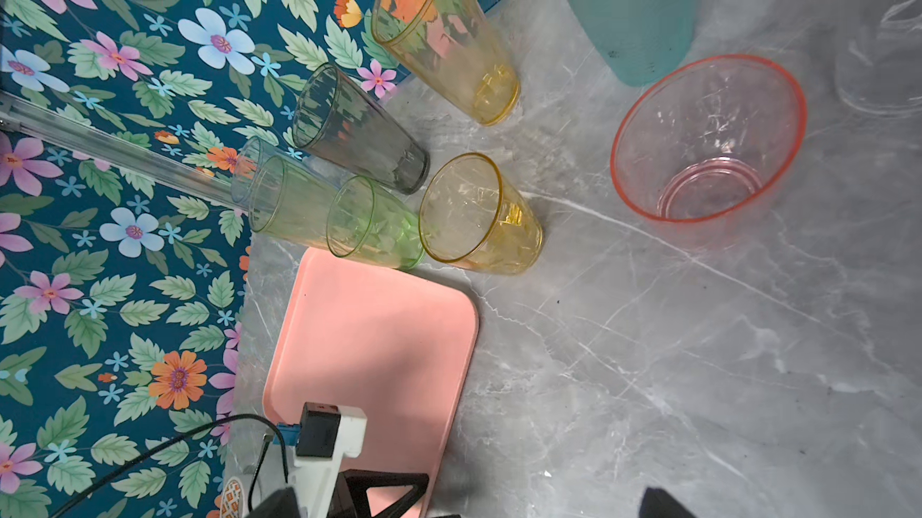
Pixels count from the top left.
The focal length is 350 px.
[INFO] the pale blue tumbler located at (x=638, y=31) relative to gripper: 12 centimetres right, 13 centimetres up, 23 centimetres forward
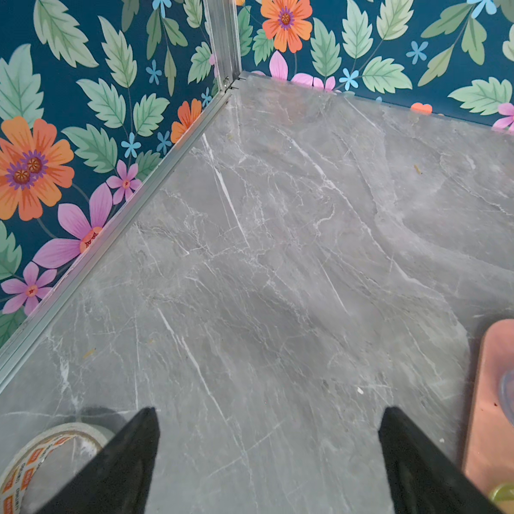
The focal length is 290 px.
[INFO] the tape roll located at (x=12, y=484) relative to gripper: 19 centimetres left, 15 centimetres down, 6 centimetres forward
